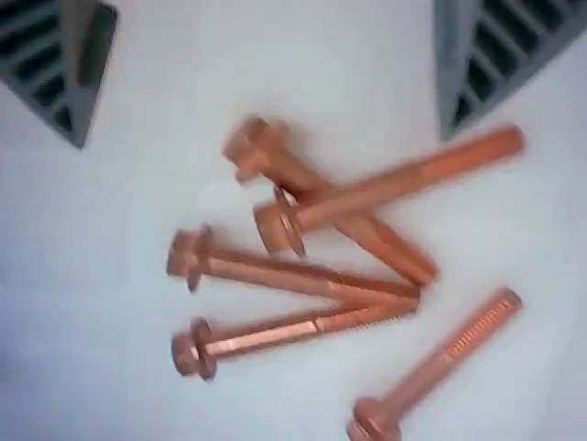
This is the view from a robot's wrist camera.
[request] I want to know how far pixel (580,407) is from the camera. Report lengths in cm. A rough figure will do.
[reply] 18
[request] What's the distance to pixel (359,122) from the camera position? Report lengths in cm. A rough figure will do.
[reply] 18
[request] How far into the scene is pixel (341,94), counting from the camera? Report lengths in cm. A rough figure will do.
[reply] 18
[request] I want to know how far pixel (5,401) is from the camera. Report lengths in cm. A rough figure will do.
[reply] 18
[request] In this picture, how far from the camera is pixel (574,221)? Report lengths in cm. A rough figure will do.
[reply] 18
